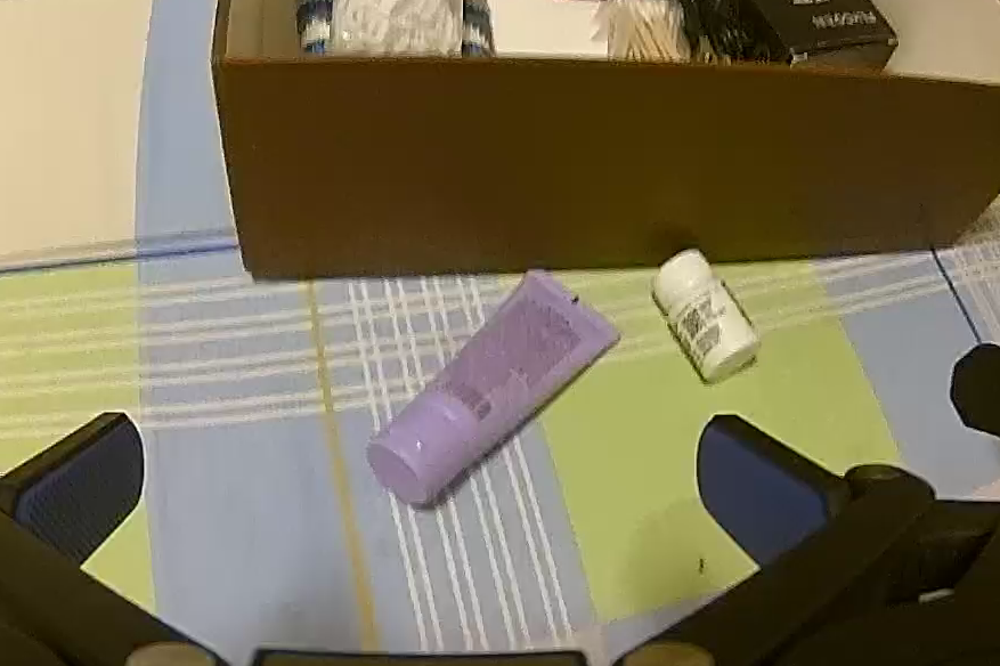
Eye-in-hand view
Question: Can the hand, opened 0.076 m, get around the purple tube?
Answer: Yes.

Question: Please determine how far apart the brown box @ (x=522, y=157) and the bottle @ (x=693, y=301) are. Use metres. Leave out the unit.
Answer: 0.096

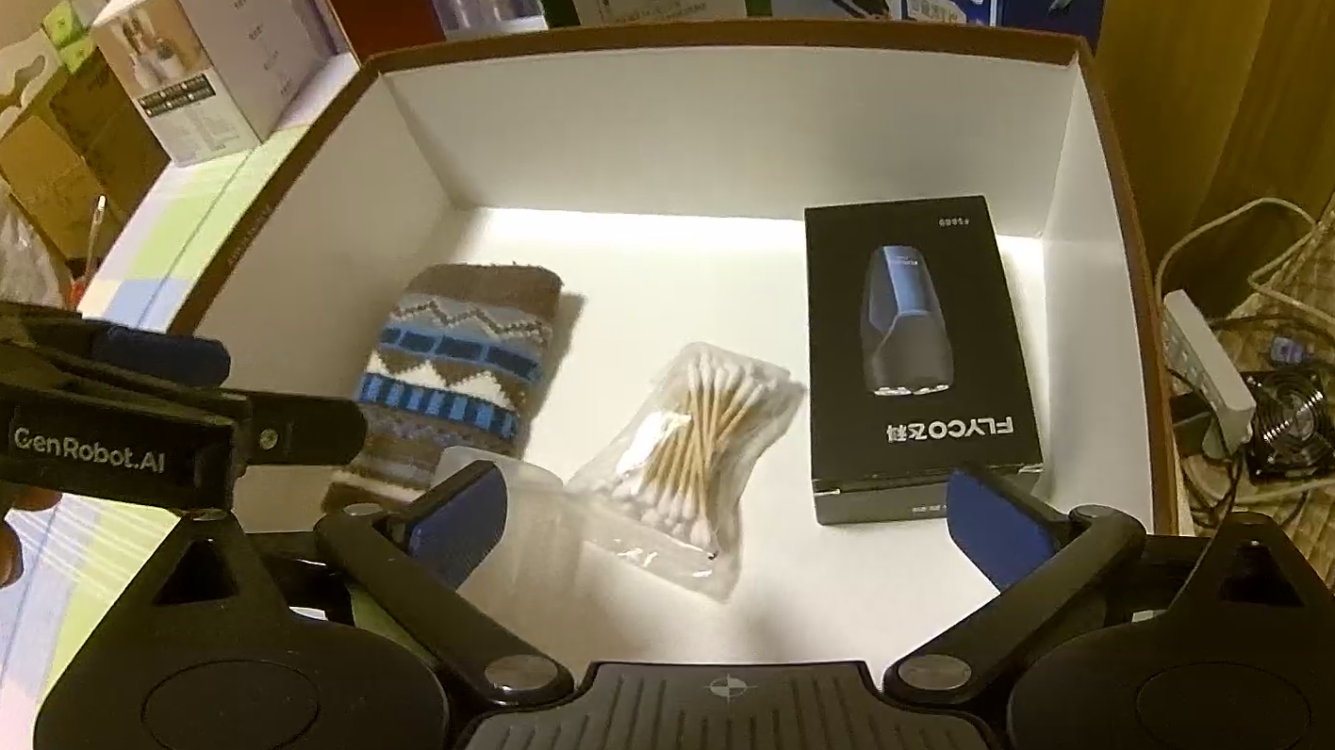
Question: Can the hand, opened 0.1 m, get around the black carton?
Answer: Yes.

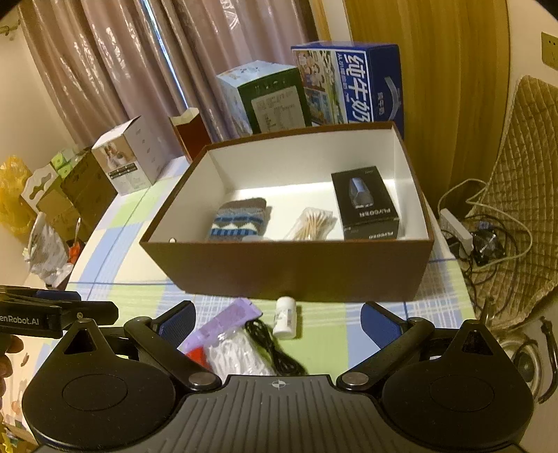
Question: Can the hand, opened 0.04 m, get around the small white bottle?
Answer: Yes.

